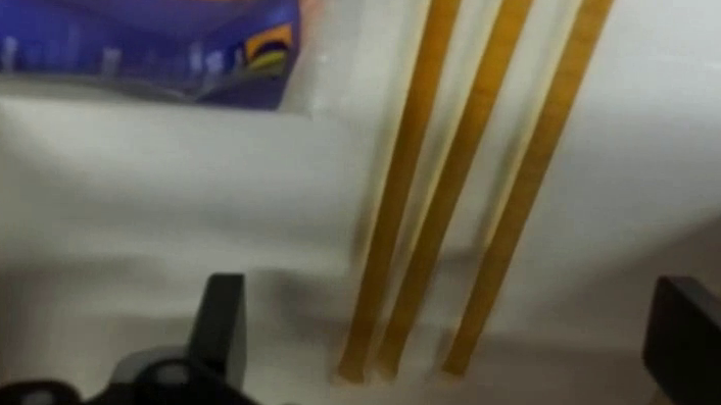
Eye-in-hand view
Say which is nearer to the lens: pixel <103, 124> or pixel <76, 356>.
pixel <103, 124>
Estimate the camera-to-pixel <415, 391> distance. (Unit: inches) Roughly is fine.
roughly 8 in
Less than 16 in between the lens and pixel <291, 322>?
yes
